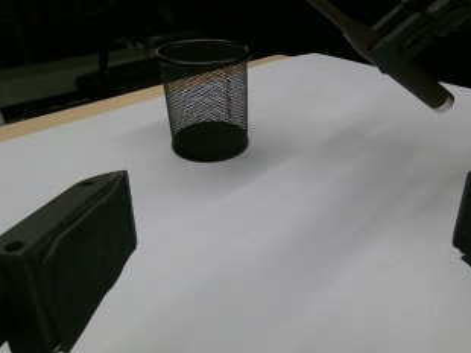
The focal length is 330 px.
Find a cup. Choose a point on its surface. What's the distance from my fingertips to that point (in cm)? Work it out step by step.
Where the fingertips would meet: at (302, 188), depth ≈ 11.2 cm
Cup: at (202, 64), depth ≈ 27.4 cm
Ahead = object depth − fingertip depth = 27.4 − 11.2 = 16.2 cm
Right of the fingertips ≈ -6.9 cm
Down from the fingertips ≈ -10.0 cm
Distance = √(ahead² + right² + down²) = √(16.2² + (-6.9)² + (-10.0)²) = 20.2 cm
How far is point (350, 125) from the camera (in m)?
0.414
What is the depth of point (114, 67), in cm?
125.4
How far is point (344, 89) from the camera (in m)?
0.526
